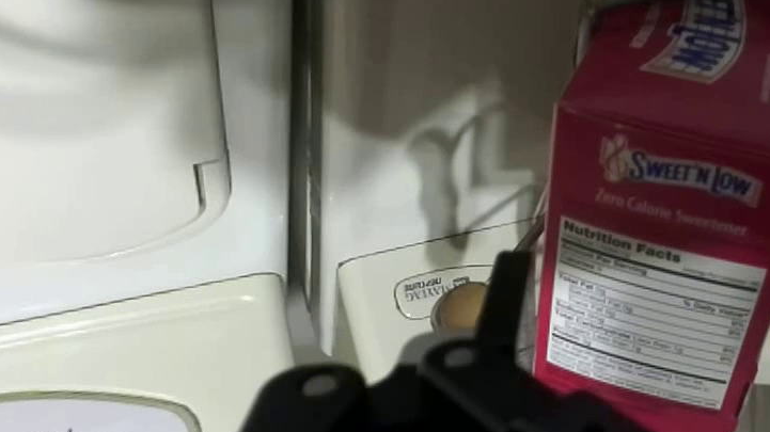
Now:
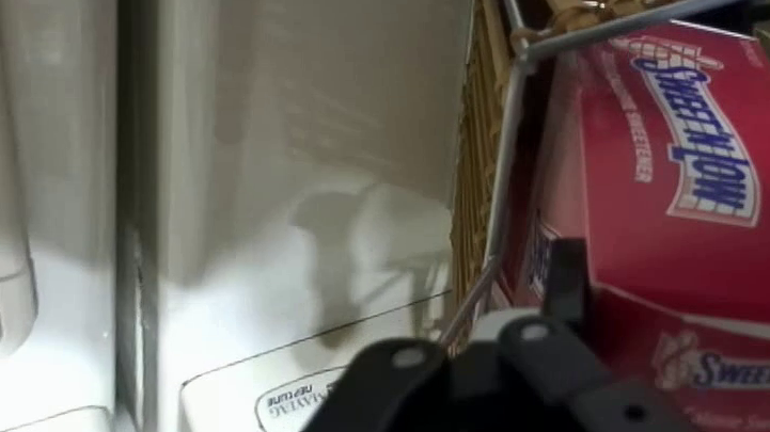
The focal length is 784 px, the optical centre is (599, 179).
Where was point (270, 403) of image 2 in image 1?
[406, 289]
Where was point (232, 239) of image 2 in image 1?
[378, 147]
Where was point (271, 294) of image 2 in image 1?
[410, 197]
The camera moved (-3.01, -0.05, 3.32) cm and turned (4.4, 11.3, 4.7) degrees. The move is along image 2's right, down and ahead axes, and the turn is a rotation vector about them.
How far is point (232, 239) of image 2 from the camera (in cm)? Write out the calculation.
In image 1: (378, 147)
Lens distortion: small
Corrected for the turn = (378, 147) rotated by (-4.4, -11.3, -4.7) degrees = (199, 234)
Shift in x = 199 - 232 = -33 px
Pixels from centre = 199 - 599 = -400 px
Depth = (focal length · move right - pixels from centre · move ahead) / shift = (784 · (-3.01) - (-400) · 3.32) / (-33) = (-2359.84 - (-1328)) / (-33) = -1031.84 / (-33) = 31.3 cm
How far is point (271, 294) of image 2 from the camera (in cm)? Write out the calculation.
In image 1: (410, 197)
Lens distortion: small
Corrected for the turn = (410, 197) rotated by (-4.4, -11.3, -4.7) degrees = (239, 284)
Shift in x = 239 - 271 = -32 px
Pixels from centre = 239 - 599 = -360 px
Depth = (focal length · move right - pixels from centre · move ahead) / shift = (784 · (-3.01) - (-360) · 3.32) / (-32) = (-2359.84 - (-1195.2)) / (-32) = -1164.64 / (-32) = 36.4 cm
